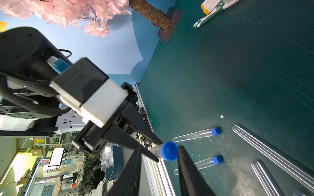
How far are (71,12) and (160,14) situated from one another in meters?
0.336

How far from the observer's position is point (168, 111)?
0.433 m

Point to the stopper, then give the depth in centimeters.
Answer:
(169,150), 9.8 centimeters

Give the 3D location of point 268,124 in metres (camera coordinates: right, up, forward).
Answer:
(0.201, -0.056, 0.199)

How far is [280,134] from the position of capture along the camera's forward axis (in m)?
0.185

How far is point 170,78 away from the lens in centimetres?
46.0

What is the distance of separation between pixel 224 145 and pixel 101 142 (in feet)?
0.841

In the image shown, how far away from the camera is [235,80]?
0.841ft

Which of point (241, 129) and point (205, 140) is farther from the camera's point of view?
point (205, 140)

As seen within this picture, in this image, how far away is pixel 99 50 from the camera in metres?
0.577

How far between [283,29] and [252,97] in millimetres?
128

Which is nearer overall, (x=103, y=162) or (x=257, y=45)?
(x=257, y=45)

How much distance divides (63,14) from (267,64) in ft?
1.825

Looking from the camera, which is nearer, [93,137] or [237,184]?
[93,137]

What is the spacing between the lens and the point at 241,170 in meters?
0.218

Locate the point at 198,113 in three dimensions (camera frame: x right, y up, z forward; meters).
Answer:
(0.121, -0.058, 0.320)

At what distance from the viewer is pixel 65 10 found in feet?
1.123

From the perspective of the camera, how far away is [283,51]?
0.658ft
